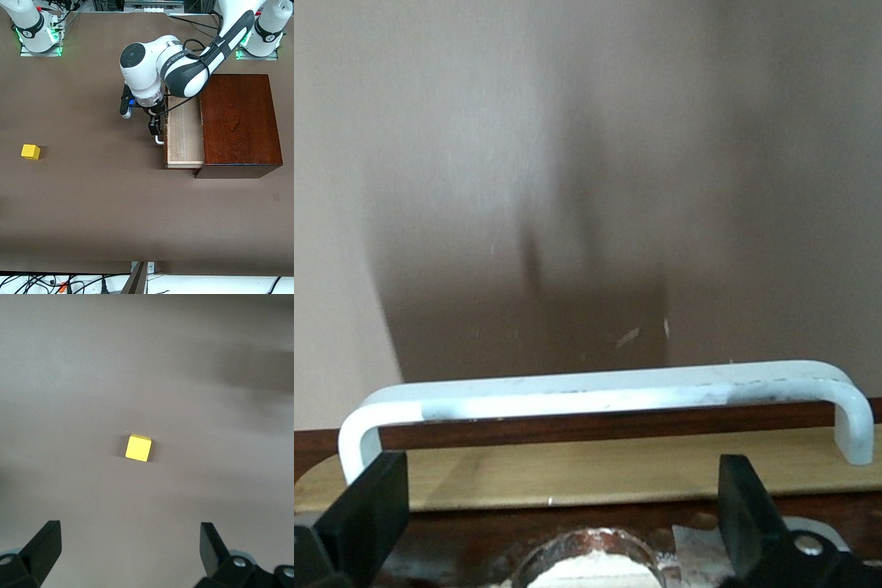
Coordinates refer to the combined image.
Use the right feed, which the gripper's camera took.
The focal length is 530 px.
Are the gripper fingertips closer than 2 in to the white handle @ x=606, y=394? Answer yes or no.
Yes.
